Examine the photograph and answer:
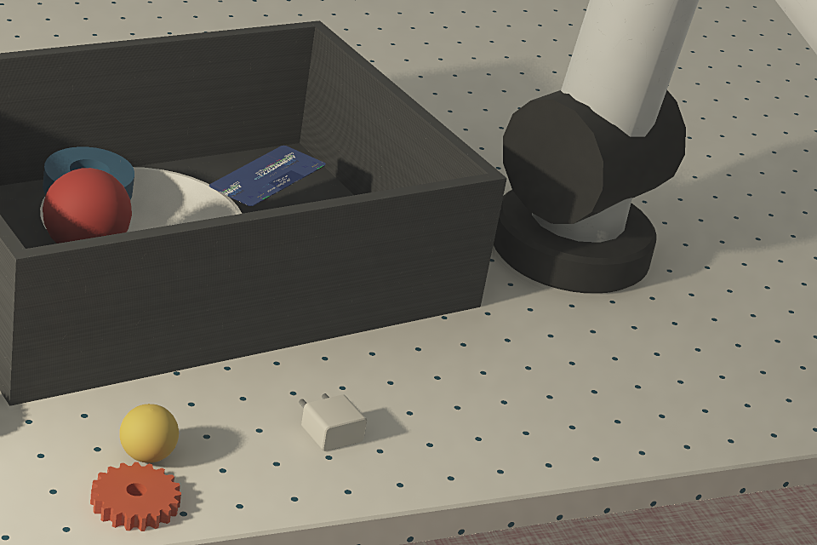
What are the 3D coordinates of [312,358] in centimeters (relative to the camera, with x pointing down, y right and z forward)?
(6.5, -7.2, 133.1)

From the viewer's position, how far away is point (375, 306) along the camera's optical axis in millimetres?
1366

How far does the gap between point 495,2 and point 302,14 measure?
24.4 cm

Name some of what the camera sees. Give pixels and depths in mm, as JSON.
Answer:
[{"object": "gear", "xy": [130, 507], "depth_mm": 1134}, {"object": "ball", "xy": [149, 433], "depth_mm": 1169}]

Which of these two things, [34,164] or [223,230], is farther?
[34,164]

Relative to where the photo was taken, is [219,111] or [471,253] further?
[219,111]

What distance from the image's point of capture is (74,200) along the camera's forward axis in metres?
1.29

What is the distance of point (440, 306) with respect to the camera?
4.610 feet

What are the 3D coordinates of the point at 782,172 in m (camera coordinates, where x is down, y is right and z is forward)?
(-0.099, 0.369, 1.732)

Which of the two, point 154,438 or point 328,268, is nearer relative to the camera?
point 154,438

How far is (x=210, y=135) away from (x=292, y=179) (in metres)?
0.14

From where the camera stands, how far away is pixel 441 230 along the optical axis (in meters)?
1.36

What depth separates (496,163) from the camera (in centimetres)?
165.5

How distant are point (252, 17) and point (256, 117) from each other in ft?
1.01

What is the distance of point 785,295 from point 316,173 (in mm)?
427

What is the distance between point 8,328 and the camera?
119.8cm

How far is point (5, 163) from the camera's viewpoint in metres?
1.47

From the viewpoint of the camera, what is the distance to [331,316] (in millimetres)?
1346
